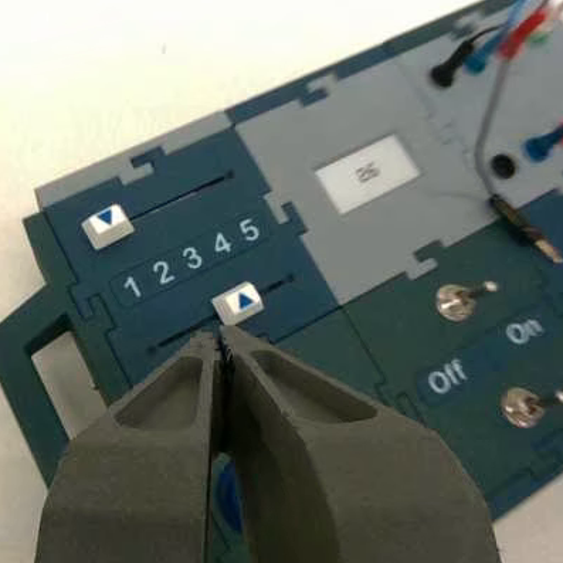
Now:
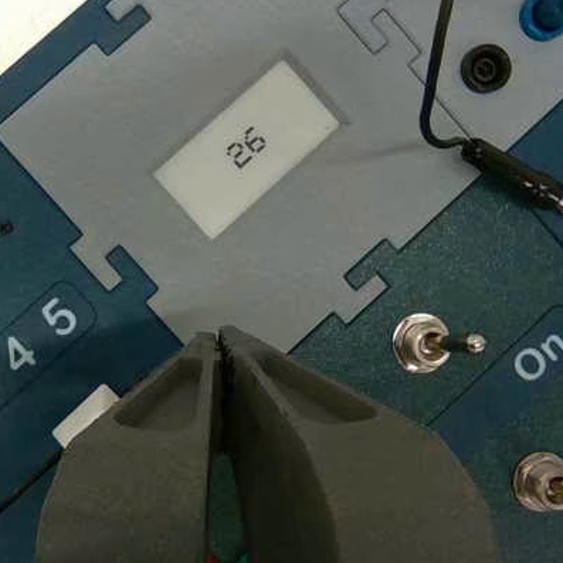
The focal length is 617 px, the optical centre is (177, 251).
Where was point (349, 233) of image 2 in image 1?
[418, 231]
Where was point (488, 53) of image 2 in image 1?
[504, 159]
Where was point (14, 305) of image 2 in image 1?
[225, 216]
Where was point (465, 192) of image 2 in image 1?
[487, 227]
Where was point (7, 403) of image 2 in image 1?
[207, 270]
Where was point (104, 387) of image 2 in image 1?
[267, 274]
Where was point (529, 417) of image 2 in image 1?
[514, 365]
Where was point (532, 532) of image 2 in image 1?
[508, 438]
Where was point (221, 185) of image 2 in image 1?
[351, 187]
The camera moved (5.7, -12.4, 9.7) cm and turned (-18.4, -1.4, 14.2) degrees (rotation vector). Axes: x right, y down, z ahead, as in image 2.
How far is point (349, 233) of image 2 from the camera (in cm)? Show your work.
Match in image 1: (418, 231)
Lens distortion: small
Corrected for the turn = (418, 231) rotated by (18.4, 1.4, -14.2) degrees = (417, -44)
Shift in y = -44 - 233 = -277 px
Pixels from centre = -44 - 251 = -295 px
Depth = (focal length * move down - pixels from centre * move ahead) / shift = (617 * (-12.4) - (-295) * 9.7) / (-277) = (-7650.8 - (-2861.5)) / (-277) = -4789.3 / (-277) = 17.3 cm
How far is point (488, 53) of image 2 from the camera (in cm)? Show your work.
Match in image 1: (504, 159)
Lens distortion: small
Corrected for the turn = (504, 159) rotated by (18.4, 1.4, -14.2) degrees = (505, -159)
Shift in y = -159 - 53 = -212 px
Pixels from centre = -159 - 251 = -410 px
Depth = (focal length * move down - pixels from centre * move ahead) / shift = (617 * (-12.4) - (-410) * 9.7) / (-212) = (-7650.8 - (-3977)) / (-212) = -3673.8 / (-212) = 17.3 cm
